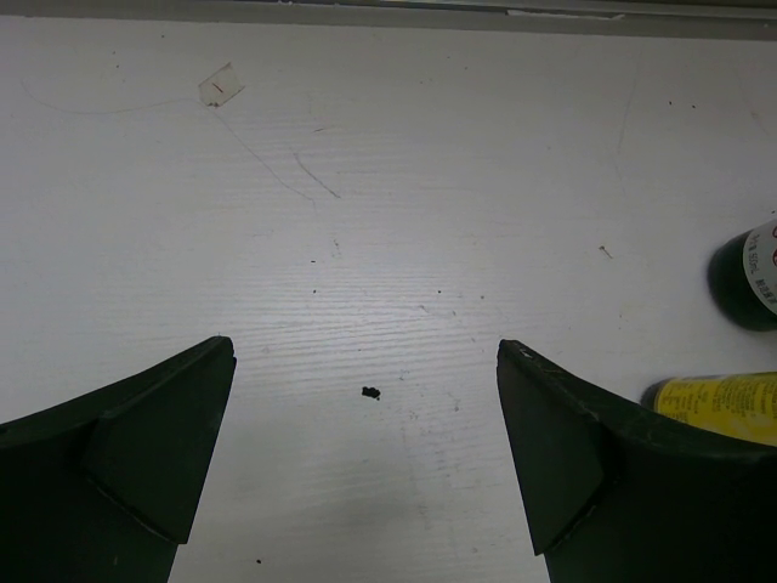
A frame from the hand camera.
Does the yellow-labelled bottle at pixel [719, 408] appear on the left or right relative to the tool tip? Answer: right
Does the dark white-labelled bottle at pixel [744, 282] appear on the left or right relative to the tool tip? Answer: right
How far is the dark white-labelled bottle at pixel [744, 282] beyond where the jaws currently end, along the gripper axis in centimetres? A rough figure will do. Answer: 10
How far is it, along the gripper's heading, from the fingertips to the yellow-labelled bottle at pixel [719, 408] in centimetres? A rough figure will do. Answer: 2
